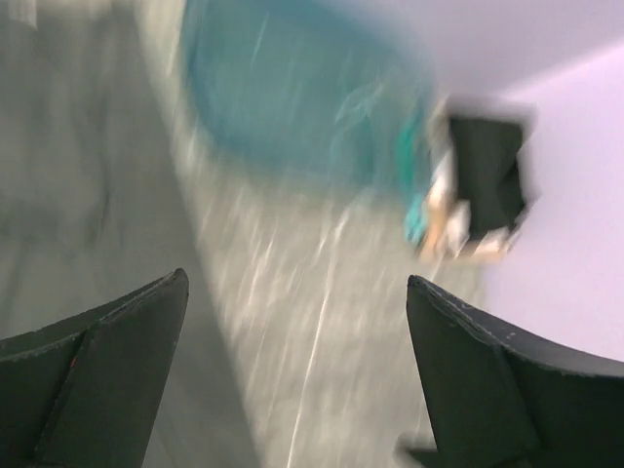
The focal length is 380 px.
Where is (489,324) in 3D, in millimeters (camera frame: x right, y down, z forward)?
(44, 22, 94)

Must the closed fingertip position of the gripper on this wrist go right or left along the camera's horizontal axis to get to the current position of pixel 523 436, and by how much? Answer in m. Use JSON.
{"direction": "right", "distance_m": 0.044}

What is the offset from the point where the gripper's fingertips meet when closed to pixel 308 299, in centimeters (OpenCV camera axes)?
(0.3, 6.4, 34.2)

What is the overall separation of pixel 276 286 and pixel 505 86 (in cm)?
56.2

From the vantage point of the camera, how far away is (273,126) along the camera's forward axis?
504mm

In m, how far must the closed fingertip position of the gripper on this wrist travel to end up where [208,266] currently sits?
0.287

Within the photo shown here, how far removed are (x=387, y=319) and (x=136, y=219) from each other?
379mm

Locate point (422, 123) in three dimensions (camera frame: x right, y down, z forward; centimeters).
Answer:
(17.3, -17.4, 58.6)

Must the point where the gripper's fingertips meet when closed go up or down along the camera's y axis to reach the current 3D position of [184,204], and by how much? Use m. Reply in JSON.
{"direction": "up", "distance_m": 0.052}

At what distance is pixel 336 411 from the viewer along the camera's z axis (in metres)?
0.488

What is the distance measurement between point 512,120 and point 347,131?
33.7 centimetres

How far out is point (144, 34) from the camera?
41.6cm

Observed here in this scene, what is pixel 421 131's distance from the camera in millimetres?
588

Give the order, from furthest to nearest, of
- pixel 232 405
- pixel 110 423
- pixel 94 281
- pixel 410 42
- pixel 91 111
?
1. pixel 410 42
2. pixel 232 405
3. pixel 91 111
4. pixel 94 281
5. pixel 110 423

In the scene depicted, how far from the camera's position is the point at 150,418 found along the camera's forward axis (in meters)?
0.118

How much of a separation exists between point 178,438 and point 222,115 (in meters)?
0.354

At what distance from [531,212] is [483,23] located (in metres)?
0.357

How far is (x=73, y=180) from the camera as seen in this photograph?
1.144ft

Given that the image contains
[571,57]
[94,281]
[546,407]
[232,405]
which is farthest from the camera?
[571,57]

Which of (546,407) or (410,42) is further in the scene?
(410,42)

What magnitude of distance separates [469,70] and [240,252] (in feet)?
1.627

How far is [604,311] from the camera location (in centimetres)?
61.9

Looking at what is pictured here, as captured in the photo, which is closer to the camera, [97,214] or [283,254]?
[97,214]

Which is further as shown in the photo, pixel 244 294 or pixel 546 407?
pixel 244 294

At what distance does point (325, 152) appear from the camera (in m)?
0.555

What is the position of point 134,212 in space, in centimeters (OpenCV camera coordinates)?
(-17.5, -2.4, 37.7)

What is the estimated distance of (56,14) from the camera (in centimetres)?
36.4
